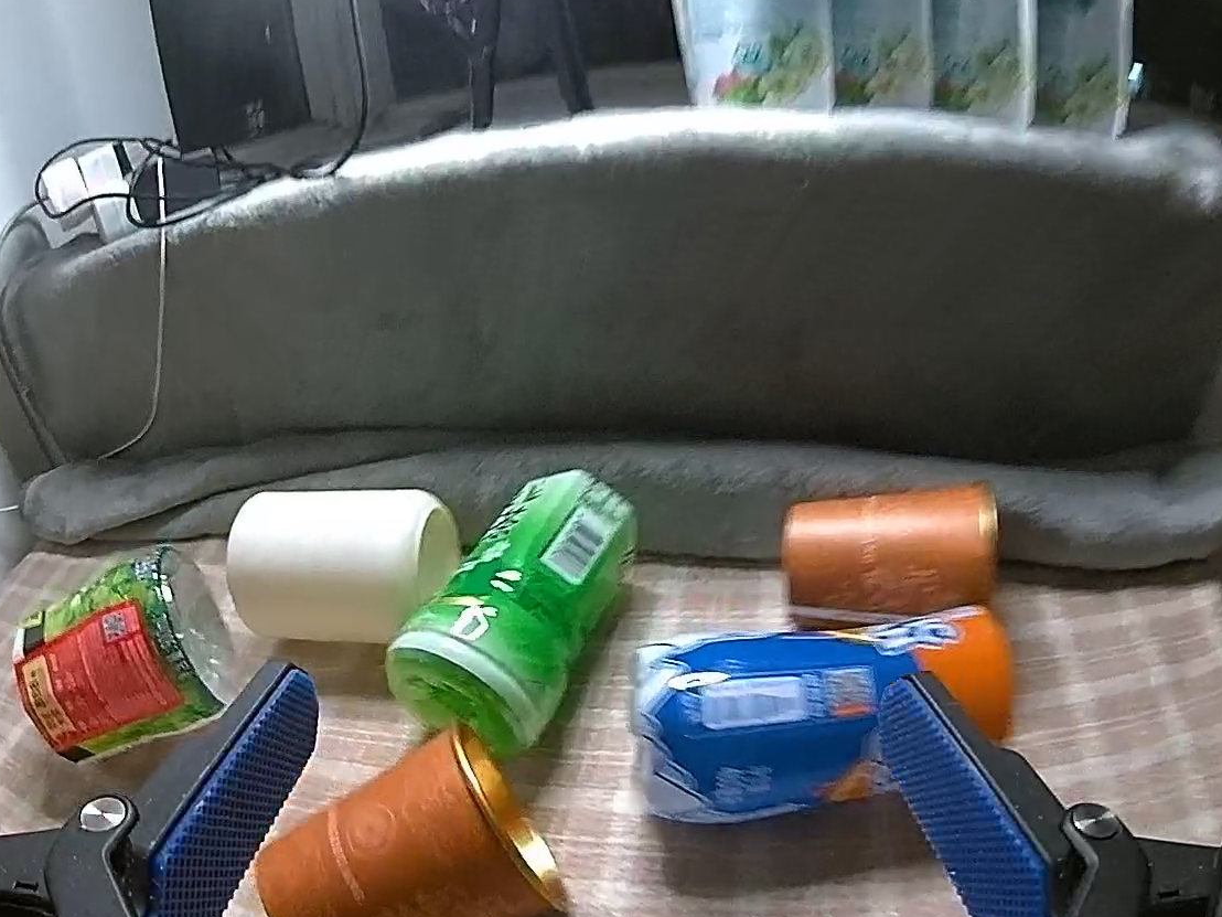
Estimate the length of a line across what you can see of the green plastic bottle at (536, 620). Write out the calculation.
Real size ≈ 5.9 cm
Opposite edges: (456, 570), (583, 650)
Size in the image = √((583 − 456)² + (650 − 570)²) = 150 px
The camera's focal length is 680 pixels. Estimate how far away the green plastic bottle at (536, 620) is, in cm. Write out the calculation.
Depth = focal length × real size ÷ size in the image = 680 × 5.9 ÷ 150 = 26.7 cm
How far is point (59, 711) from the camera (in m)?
0.216
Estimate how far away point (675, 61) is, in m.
0.902
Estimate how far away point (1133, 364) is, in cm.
26.6
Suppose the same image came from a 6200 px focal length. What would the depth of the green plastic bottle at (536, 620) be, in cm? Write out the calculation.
Depth = focal length × real size ÷ size in the image = 6200 × 5.9 ÷ 150 = 243.9 cm
